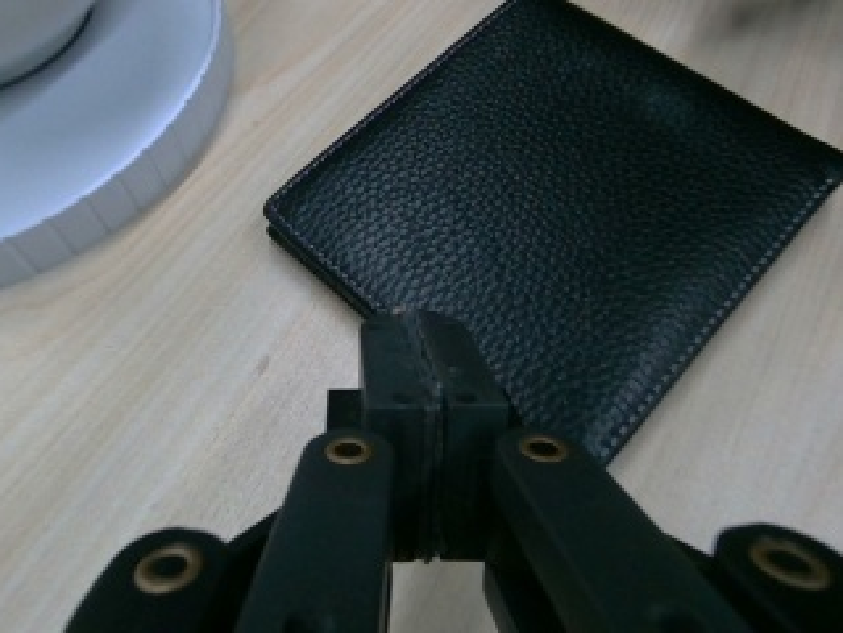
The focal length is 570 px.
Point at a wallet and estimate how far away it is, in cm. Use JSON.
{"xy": [562, 199], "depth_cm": 14.3}
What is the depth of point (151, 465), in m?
0.125
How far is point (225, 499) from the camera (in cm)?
12.1
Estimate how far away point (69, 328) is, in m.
0.142
